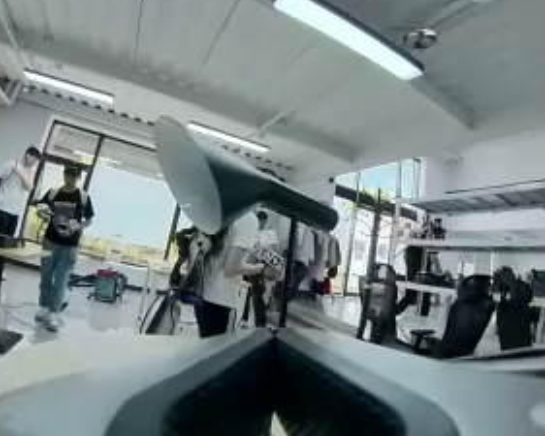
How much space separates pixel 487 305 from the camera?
154.3 cm

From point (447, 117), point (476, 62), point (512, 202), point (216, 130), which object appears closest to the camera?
point (476, 62)

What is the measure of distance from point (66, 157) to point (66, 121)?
602 mm

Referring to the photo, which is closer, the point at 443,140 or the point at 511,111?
the point at 511,111

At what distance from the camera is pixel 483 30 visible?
156.2 cm

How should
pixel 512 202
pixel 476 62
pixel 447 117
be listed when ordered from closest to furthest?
pixel 476 62 < pixel 512 202 < pixel 447 117

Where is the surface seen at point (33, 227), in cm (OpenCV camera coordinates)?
(-385.8, 26.7, 397.5)

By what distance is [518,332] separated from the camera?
129.8 cm

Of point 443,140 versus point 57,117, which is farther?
point 57,117

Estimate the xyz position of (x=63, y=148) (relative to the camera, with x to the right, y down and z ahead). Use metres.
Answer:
(-3.381, -1.046, 3.993)

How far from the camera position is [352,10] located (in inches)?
67.11

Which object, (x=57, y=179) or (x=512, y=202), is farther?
(x=57, y=179)

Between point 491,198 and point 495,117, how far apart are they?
0.974m

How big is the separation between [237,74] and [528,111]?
2.940m

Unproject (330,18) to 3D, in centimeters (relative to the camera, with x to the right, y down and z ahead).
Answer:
(34.8, -114.0, 143.2)

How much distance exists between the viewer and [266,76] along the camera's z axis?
2.737m

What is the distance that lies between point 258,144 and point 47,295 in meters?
3.034

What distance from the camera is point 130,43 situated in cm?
241.2

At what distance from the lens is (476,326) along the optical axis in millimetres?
1553

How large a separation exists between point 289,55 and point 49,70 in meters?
3.270

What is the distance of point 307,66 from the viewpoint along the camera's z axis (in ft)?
8.126

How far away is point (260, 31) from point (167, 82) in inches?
58.11

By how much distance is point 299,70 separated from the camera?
8.412 ft
